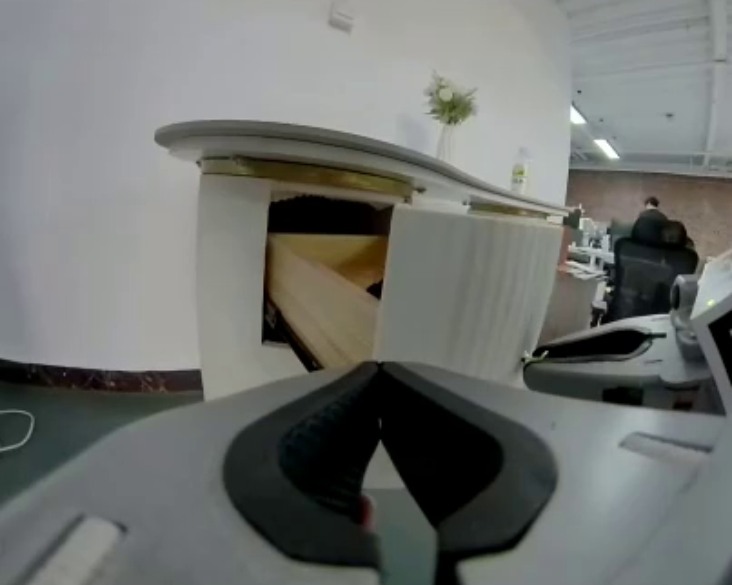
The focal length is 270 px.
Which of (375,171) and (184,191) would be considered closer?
(375,171)

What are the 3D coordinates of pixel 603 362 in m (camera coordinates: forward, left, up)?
(0.144, -0.150, -0.052)

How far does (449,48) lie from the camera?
854mm

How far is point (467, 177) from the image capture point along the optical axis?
38.9 centimetres

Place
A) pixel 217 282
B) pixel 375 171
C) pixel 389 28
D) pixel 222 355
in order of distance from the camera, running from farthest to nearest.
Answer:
1. pixel 389 28
2. pixel 222 355
3. pixel 217 282
4. pixel 375 171

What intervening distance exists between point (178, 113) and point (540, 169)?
74.15 inches

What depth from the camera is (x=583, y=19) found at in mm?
1164

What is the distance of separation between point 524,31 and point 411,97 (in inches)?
43.46

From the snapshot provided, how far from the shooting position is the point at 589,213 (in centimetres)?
470.8

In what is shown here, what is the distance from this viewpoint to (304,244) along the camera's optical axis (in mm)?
415

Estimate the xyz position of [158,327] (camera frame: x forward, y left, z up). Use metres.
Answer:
(0.760, 0.638, -0.134)

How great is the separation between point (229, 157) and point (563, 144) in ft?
7.238

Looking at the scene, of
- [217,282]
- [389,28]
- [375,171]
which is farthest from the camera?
[389,28]

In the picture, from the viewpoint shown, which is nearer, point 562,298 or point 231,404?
point 231,404

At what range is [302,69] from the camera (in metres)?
0.667

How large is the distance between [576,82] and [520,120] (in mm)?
2455

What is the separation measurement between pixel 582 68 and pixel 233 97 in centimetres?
355.6

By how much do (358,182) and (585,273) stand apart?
5.897 ft

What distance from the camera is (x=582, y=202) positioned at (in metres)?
4.785

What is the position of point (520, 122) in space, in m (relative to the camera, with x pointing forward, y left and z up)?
(1.209, -0.879, 0.926)

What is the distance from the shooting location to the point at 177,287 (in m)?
0.748

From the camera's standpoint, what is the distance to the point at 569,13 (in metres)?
1.169

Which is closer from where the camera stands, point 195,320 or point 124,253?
point 124,253
